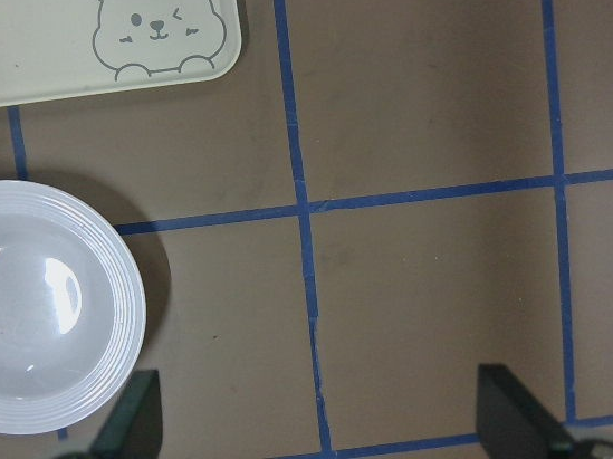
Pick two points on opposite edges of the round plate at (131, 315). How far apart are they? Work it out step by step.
Real span: about 22.3 cm
Edges: (31, 182), (31, 433)
Span in the image = 433 - 182 = 251 px
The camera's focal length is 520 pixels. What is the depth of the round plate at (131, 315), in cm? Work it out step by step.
Distance = focal length * real span / span in the image = 520 * 22.3 / 251 = 46.2 cm
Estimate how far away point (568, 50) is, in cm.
46.3
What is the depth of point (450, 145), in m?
0.469
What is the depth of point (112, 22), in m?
0.447
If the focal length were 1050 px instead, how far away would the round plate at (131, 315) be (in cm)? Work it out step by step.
Distance = focal length * real span / span in the image = 1050 * 22.3 / 251 = 93.3 cm
